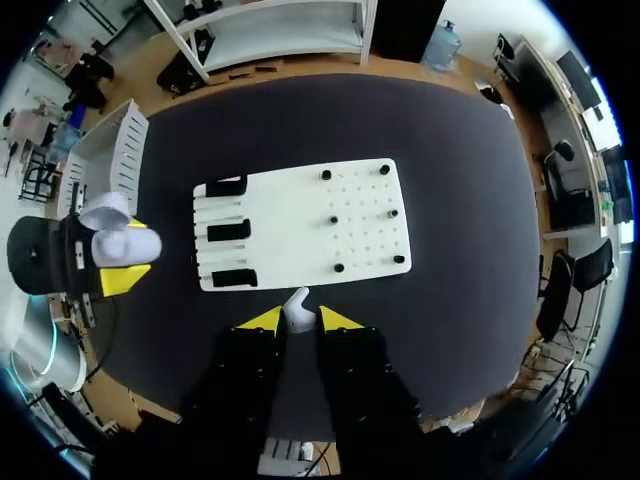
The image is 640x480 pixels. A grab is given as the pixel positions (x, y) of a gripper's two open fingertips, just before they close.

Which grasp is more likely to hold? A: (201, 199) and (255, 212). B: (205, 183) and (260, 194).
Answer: B

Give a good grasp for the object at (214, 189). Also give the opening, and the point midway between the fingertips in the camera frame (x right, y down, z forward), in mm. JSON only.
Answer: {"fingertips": [[231, 204], [232, 176]], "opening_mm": 40, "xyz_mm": [-104, -60, 273]}

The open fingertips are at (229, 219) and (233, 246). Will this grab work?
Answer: Yes

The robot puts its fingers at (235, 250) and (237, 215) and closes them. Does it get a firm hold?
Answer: Yes

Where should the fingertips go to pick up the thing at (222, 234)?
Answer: [[232, 217], [235, 248]]

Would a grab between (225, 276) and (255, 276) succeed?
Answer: No

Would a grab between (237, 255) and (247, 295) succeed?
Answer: Yes

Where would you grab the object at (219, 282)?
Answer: [[237, 260], [242, 292]]

